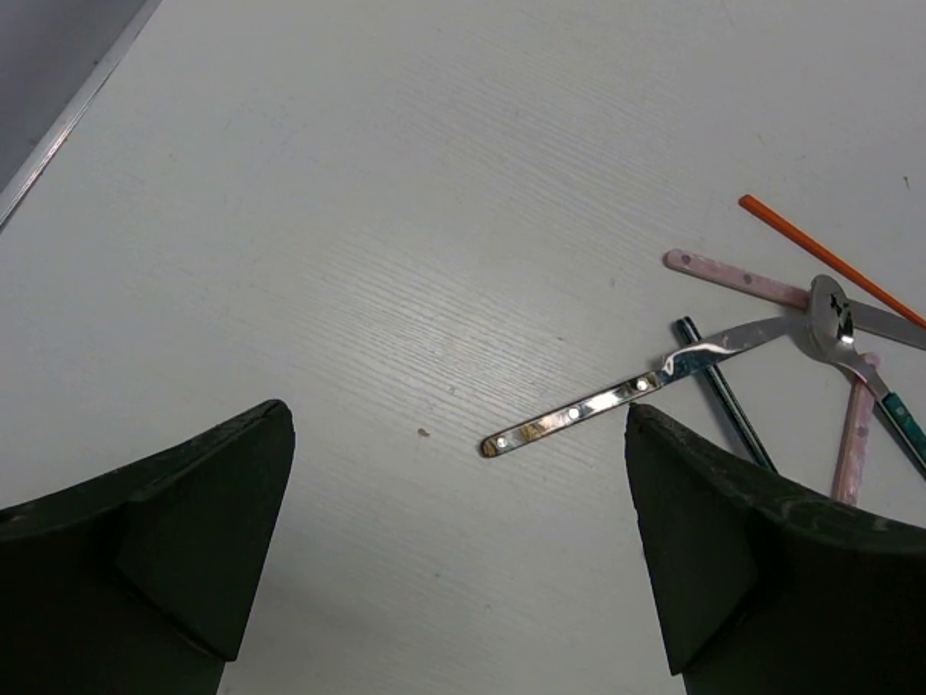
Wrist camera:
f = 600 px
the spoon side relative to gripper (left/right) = Right.
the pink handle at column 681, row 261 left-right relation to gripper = Right.
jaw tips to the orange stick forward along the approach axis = 25.9 centimeters.
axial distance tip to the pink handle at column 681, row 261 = 21.3 centimeters.
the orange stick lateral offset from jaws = Right by 18.9 centimeters.
